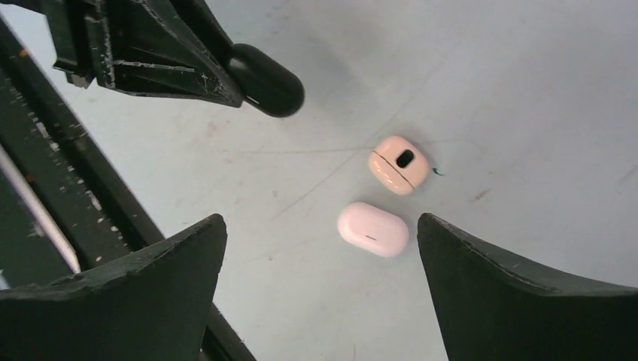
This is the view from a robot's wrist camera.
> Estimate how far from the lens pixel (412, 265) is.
30.9 cm, roughly.
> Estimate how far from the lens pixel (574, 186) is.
30.8 cm, roughly.
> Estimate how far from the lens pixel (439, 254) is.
12.1 cm, roughly.
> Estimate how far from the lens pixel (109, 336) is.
6.9 cm, roughly.
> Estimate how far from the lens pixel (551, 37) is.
32.2 cm, roughly.
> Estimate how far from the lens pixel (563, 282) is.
7.0 cm, roughly.
